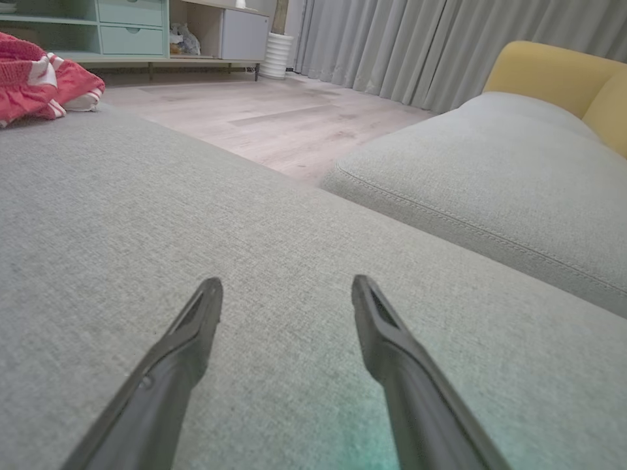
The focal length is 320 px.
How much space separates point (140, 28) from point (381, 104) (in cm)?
207.4

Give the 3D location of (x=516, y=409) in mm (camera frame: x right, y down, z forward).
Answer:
(73, 63, 117)

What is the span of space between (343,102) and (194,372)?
297.2 cm

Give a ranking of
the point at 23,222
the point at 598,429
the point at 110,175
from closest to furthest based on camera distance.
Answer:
the point at 598,429, the point at 23,222, the point at 110,175

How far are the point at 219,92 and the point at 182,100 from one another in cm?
42.9

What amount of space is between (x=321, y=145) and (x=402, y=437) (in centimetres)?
169.7

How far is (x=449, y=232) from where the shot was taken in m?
0.39

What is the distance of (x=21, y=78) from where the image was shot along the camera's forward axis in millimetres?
245

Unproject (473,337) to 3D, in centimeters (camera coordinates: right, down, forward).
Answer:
(7.1, 4.6, 14.6)

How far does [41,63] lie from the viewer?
0.26 metres

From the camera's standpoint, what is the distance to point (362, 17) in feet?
10.98

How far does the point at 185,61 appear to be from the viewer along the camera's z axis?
2.18 metres

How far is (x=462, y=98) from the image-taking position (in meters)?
3.18

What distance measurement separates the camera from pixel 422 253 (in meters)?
0.21

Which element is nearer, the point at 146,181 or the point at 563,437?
the point at 563,437

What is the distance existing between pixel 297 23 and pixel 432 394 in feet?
13.72

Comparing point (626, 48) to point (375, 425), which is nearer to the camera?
point (375, 425)

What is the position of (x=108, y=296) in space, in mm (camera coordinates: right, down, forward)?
(-80, 24, 116)

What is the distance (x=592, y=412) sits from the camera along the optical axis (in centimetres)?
12.5

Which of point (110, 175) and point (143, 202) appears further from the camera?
point (110, 175)

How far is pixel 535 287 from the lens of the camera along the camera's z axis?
0.21 metres

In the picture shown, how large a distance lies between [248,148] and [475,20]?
2663 mm

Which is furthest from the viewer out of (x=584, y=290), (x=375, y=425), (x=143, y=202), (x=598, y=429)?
(x=584, y=290)
